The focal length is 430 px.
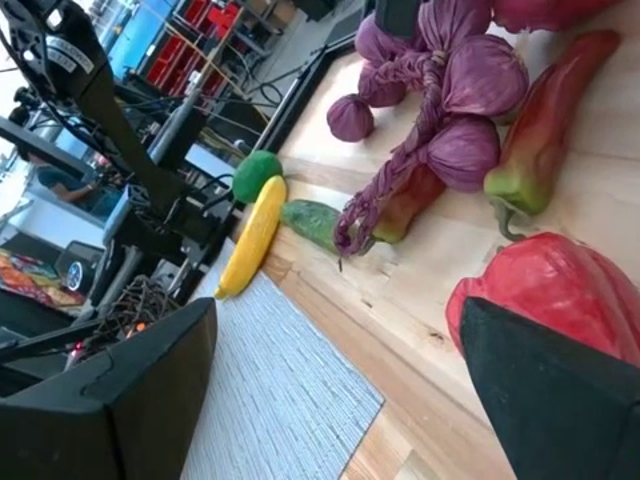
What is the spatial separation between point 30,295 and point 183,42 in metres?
2.502

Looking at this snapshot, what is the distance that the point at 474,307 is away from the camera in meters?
0.101

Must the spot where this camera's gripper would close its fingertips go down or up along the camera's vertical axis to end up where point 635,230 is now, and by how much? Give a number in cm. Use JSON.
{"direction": "up", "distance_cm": 2.3}

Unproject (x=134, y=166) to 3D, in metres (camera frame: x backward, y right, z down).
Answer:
(-0.584, -0.256, -0.102)

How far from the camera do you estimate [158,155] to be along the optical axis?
3.209 ft

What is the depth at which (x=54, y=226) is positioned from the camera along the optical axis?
354.7cm

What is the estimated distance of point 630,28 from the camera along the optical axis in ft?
0.842

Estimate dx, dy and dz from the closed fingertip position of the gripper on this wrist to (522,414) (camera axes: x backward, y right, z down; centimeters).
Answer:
(2.7, 3.3, 1.4)

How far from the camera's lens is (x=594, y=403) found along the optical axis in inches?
2.57

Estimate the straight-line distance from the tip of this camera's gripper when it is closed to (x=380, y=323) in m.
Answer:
0.196

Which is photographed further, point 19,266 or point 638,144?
point 19,266

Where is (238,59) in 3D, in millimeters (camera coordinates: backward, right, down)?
(-3976, -761, -1669)

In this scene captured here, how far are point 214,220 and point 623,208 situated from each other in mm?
604

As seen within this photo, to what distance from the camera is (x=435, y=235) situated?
301mm

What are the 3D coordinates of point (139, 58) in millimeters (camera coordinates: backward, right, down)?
(-3666, -1563, -1573)

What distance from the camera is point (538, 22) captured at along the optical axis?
277 mm

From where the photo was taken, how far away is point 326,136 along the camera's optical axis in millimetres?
581

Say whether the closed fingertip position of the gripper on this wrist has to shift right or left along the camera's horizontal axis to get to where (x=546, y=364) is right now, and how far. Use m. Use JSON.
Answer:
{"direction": "right", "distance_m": 0.033}

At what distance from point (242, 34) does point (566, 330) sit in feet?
14.117

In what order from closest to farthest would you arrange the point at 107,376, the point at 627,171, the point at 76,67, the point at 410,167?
the point at 107,376
the point at 627,171
the point at 410,167
the point at 76,67

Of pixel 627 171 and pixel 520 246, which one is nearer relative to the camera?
pixel 520 246

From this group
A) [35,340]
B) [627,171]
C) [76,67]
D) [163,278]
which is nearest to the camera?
[627,171]

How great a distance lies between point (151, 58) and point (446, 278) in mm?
4082

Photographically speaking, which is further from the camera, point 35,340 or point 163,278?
point 163,278

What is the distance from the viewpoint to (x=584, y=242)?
0.211 m

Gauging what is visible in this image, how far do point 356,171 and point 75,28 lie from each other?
1.067ft

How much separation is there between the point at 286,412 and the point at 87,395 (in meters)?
0.294
